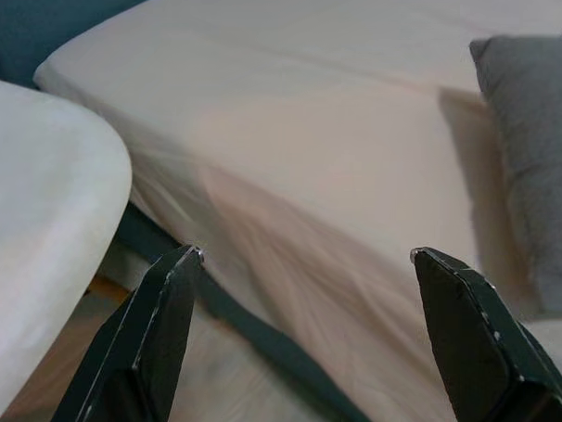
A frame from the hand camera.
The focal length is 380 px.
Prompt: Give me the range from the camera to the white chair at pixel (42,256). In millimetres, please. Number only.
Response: 300

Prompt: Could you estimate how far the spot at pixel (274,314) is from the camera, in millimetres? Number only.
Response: 444

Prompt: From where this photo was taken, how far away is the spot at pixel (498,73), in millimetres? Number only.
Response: 352

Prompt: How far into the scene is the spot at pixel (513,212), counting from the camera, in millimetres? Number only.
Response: 283

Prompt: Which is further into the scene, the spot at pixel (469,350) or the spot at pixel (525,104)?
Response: spot at pixel (525,104)

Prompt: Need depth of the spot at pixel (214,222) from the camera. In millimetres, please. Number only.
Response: 426

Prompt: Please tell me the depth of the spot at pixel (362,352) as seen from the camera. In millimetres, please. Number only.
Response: 385

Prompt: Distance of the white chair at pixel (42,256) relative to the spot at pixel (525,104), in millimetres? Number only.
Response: 423

